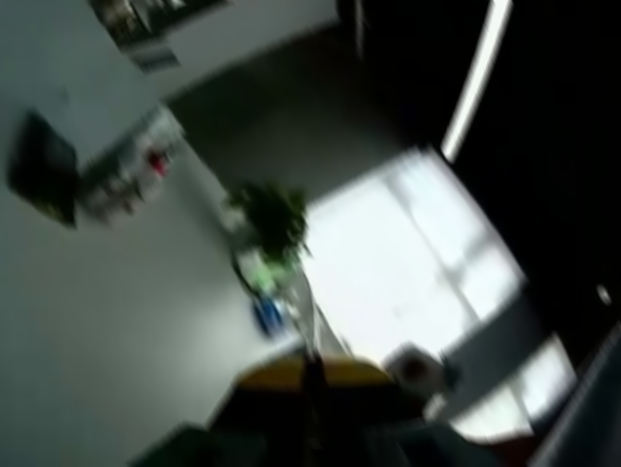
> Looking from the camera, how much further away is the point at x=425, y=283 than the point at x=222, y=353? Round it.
6ft
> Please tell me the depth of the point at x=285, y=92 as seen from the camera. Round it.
11ft
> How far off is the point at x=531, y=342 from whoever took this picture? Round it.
7ft
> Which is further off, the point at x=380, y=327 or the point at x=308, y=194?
the point at x=308, y=194
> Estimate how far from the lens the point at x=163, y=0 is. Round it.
8ft
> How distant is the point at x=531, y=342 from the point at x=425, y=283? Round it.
4ft
